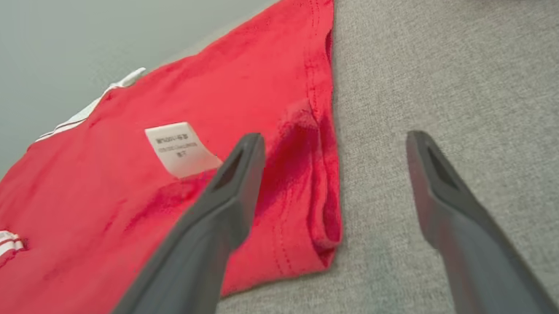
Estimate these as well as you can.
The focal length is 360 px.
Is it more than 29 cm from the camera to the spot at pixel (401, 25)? No.
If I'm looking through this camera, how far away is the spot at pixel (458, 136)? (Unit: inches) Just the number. 5.4
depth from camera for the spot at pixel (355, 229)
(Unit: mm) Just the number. 145
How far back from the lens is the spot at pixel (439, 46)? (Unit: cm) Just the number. 16.8
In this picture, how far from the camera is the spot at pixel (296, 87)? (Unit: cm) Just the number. 20.9
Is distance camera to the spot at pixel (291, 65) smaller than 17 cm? No.
